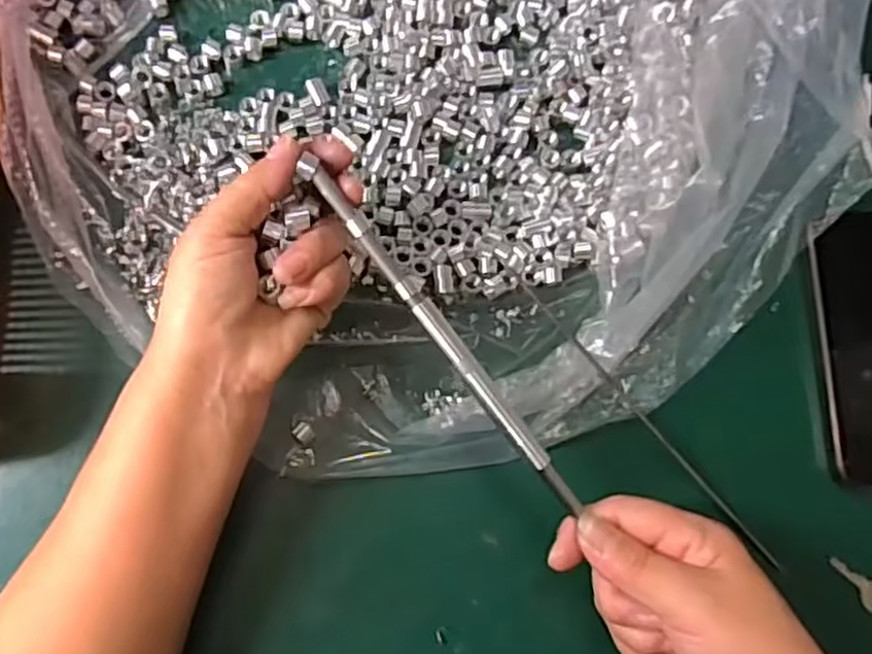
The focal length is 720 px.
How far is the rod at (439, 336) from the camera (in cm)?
34.0
